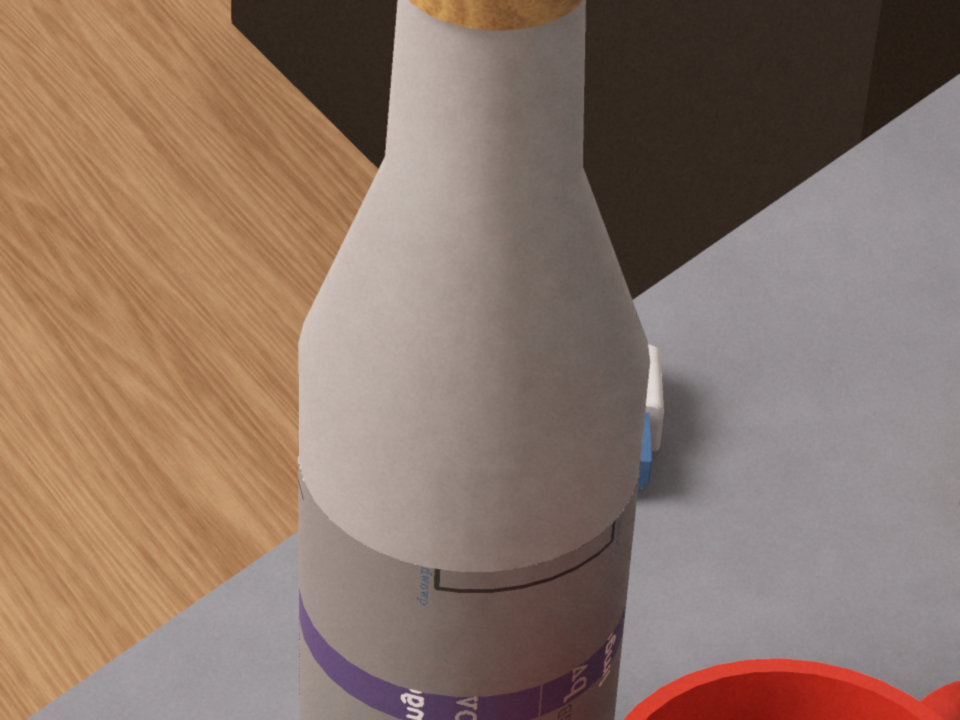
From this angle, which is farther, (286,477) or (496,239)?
(286,477)

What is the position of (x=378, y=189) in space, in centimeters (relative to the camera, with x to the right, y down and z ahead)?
(-1.6, -2.7, 46.7)

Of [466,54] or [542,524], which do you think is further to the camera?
[542,524]

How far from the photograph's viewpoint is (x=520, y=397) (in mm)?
467

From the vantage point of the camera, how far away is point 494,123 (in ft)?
1.45

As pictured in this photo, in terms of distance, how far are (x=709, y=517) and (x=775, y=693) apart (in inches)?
6.66

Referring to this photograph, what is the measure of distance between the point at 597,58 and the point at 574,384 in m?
1.32

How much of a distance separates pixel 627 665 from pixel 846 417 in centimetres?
10.0

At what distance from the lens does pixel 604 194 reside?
1.83m

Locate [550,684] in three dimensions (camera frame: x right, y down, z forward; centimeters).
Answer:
(1.2, 5.7, 51.0)

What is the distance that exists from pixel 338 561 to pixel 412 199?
0.240 ft

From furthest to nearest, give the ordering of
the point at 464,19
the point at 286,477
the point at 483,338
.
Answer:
1. the point at 286,477
2. the point at 483,338
3. the point at 464,19

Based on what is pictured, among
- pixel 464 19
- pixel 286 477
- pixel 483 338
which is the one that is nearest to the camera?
pixel 464 19

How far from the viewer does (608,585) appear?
506 mm

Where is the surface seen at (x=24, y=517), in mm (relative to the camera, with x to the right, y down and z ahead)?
(-285, 99, 1813)

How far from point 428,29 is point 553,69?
2.0 cm

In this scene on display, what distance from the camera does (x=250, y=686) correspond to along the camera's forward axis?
61.9cm

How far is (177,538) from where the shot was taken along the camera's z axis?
1.80m

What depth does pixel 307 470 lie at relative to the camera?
0.50m

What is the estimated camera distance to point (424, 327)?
46.3cm

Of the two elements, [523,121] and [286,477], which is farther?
[286,477]

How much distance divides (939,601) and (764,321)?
10.1 centimetres

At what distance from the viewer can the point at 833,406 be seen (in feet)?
2.28
